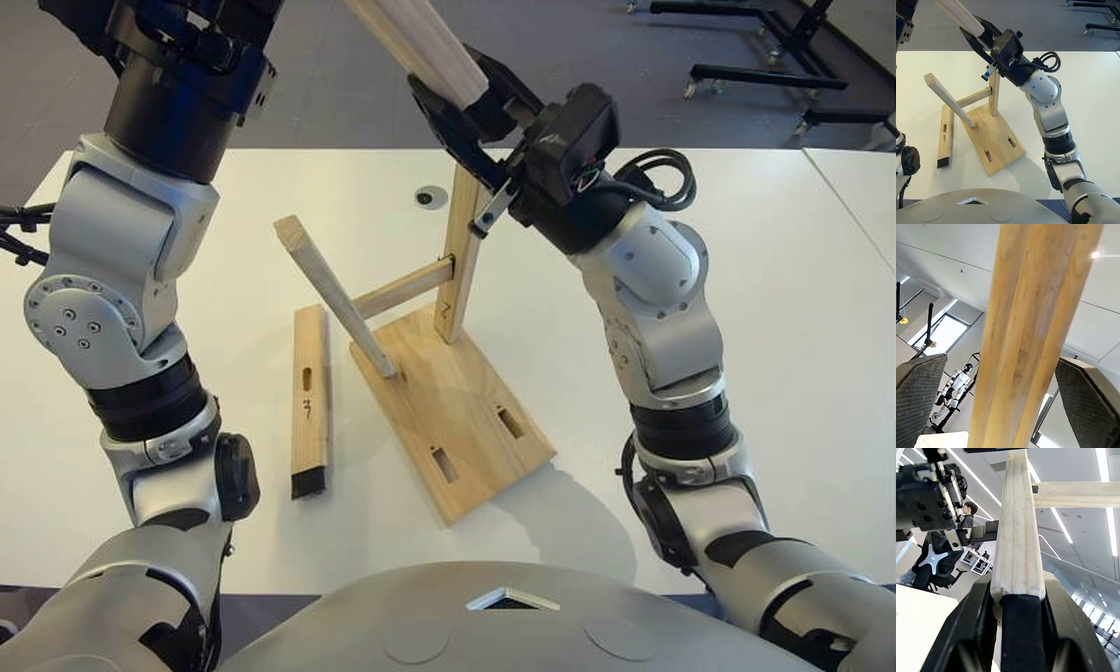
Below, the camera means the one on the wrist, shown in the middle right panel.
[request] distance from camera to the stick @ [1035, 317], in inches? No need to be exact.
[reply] 2 inches, roughly.
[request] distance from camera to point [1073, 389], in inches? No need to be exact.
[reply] 3 inches, roughly.
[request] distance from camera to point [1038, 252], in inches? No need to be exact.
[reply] 2 inches, roughly.
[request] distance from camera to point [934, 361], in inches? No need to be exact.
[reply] 3 inches, roughly.
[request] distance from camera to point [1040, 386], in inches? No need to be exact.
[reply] 3 inches, roughly.
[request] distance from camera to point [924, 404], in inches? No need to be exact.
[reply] 3 inches, roughly.
